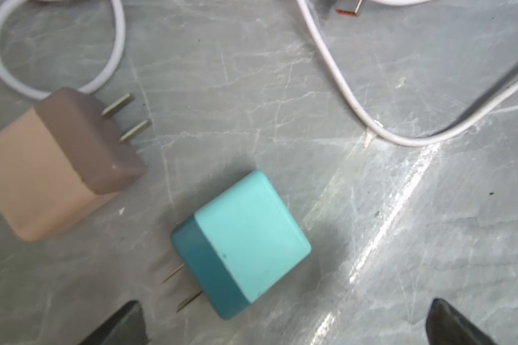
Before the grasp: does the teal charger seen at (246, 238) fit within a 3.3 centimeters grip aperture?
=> no
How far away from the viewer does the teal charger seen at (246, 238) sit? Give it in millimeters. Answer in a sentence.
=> Along the camera's viewing axis, the teal charger seen at (246, 238) is 117 millimeters out.
